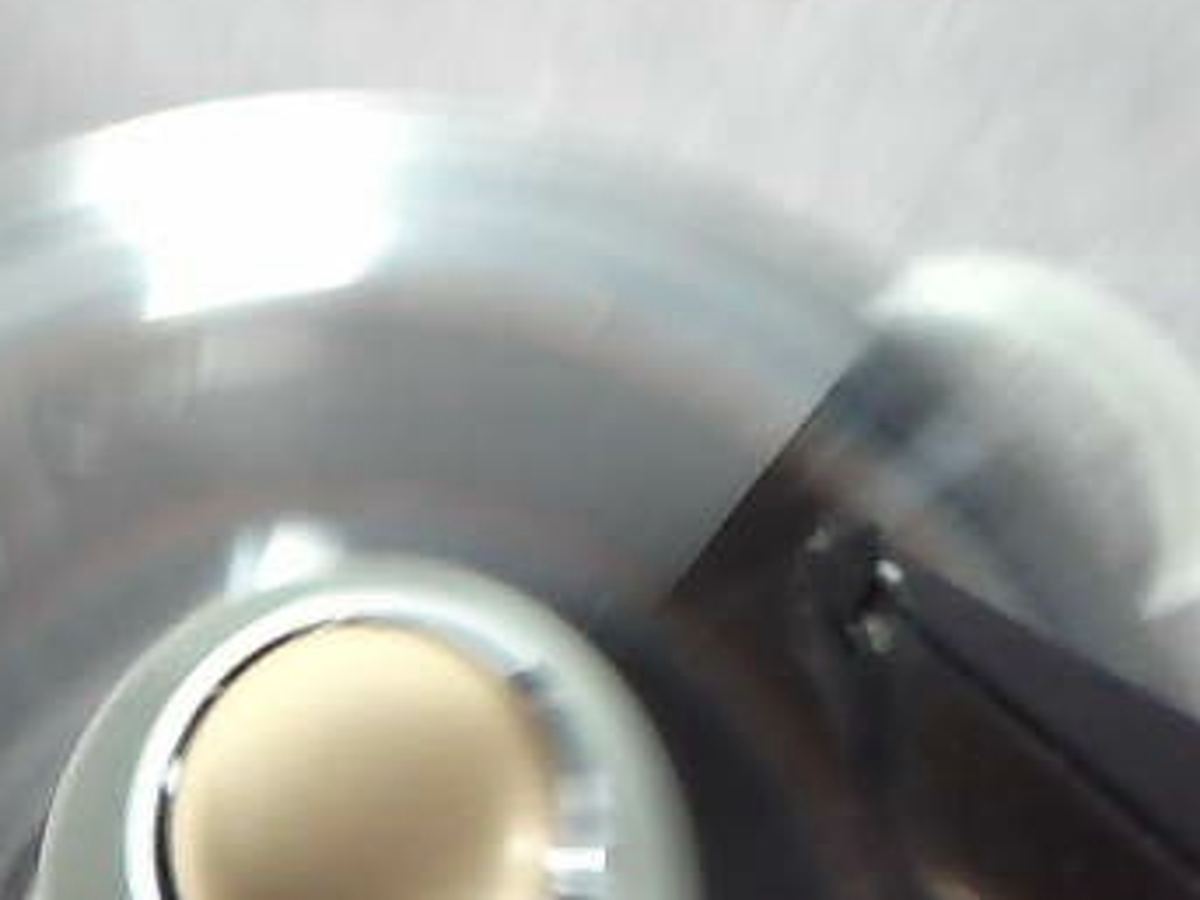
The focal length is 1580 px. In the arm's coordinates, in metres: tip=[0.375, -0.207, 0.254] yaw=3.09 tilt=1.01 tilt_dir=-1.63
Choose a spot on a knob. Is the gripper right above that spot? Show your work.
Knob: at (365, 821)
Where the gripper would land: (385, 758)
Error right in the image ≈ -0.002 m
Error up in the image ≈ -0.006 m
Image right, in the arm's axes = (cos(yaw), sin(yaw)) = (cos(3.09), sin(3.09)) = (-0.999, 0.052)
Image up, in the arm's axes = (-sin(yaw), cos(yaw)) = (-0.052, -0.999)
Move = error right × image right + error up × image up = -0.002 × (-0.999, 0.052) + (-0.006) × (-0.052, -0.999) = (0.002, 0.006) m
Target = tip + move = (0.375, -0.207) + (0.002, 0.006) = (0.377, -0.201) m
Distance to move = √(0.002² + 0.006²) = 0.006 m
Lined up (within 0.02 m)? 0.006 < 0.02, so yes
